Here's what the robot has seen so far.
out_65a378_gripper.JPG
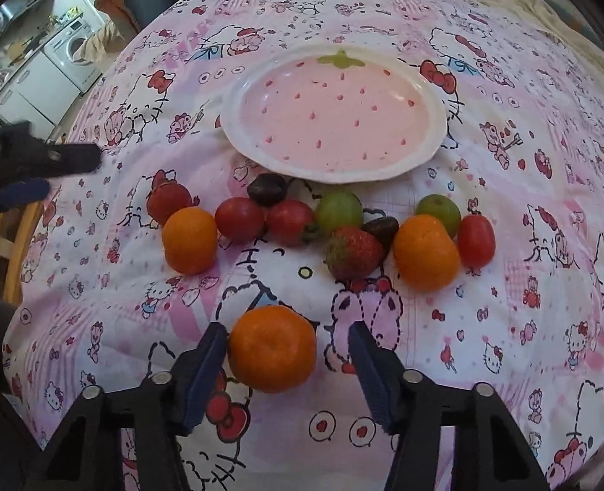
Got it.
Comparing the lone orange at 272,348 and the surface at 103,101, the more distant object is the surface at 103,101.
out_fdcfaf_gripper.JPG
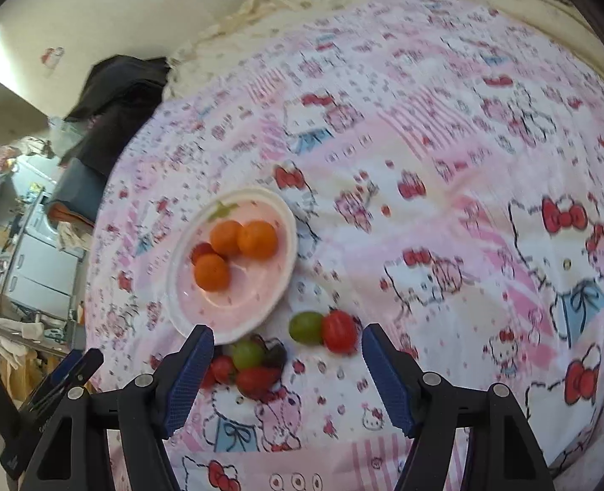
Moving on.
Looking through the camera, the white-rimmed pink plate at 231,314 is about 28 cm away.
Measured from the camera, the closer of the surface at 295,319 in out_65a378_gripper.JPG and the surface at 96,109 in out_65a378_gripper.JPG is the surface at 295,319 in out_65a378_gripper.JPG.
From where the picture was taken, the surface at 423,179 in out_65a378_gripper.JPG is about 18 cm away.
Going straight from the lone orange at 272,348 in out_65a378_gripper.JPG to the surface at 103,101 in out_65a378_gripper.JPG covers 40 cm.
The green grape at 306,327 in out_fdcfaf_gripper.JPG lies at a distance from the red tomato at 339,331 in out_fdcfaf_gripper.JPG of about 3 cm.
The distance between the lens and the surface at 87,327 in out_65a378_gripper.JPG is 13 cm.
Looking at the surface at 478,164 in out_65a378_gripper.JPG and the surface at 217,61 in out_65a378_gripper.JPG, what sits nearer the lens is the surface at 478,164 in out_65a378_gripper.JPG.
